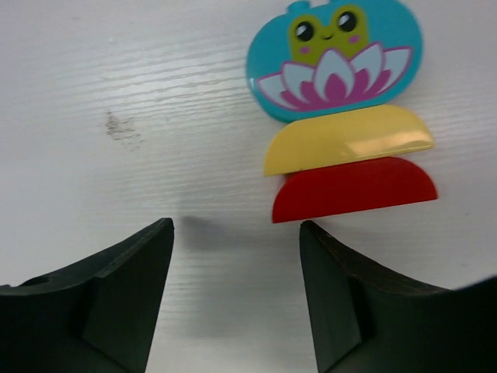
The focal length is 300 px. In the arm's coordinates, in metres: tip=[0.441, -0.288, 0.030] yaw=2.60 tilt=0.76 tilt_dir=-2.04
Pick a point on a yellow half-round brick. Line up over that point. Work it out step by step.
Yellow half-round brick: at (380, 131)
Going straight down, the gripper lands at: (234, 224)
Error right in the image ≈ 0.057 m
Error up in the image ≈ 0.043 m
Image right, in the arm's axes = (cos(yaw), sin(yaw)) = (cos(2.60), sin(2.60)) = (-0.857, 0.516)
Image up, in the arm's axes = (-sin(yaw), cos(yaw)) = (-0.516, -0.857)
Move = error right × image right + error up × image up = 0.057 × (-0.857, 0.516) + 0.043 × (-0.516, -0.857) = (-0.071, -0.007) m
Goal = tip + move = (0.441, -0.288) + (-0.071, -0.007) = (0.370, -0.295) m
Length of the move = √((-0.071)² + (-0.007)²) = 0.071 m
Lined up before the move (within 0.02 m)? 0.071 ≥ 0.02, so no
